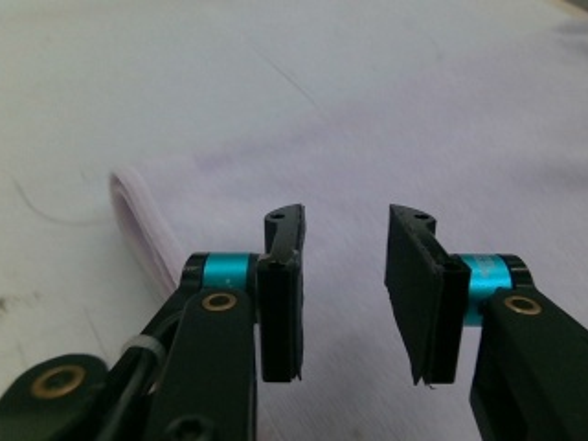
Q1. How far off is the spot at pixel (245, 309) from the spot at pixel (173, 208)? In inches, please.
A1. 4.1 in

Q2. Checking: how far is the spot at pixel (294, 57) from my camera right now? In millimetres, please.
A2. 250 mm

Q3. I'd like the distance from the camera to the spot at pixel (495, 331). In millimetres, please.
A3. 67 mm

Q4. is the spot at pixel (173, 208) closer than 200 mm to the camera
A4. yes

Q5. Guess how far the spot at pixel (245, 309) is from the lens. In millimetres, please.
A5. 68 mm

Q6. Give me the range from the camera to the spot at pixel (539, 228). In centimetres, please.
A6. 18.5 cm

